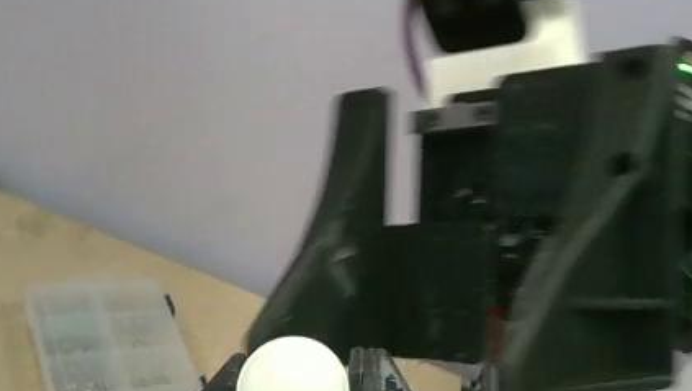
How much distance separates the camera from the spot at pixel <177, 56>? about 80.2 centimeters
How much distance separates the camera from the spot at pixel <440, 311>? about 25.0 centimeters
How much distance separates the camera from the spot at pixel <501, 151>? about 24.3 centimeters
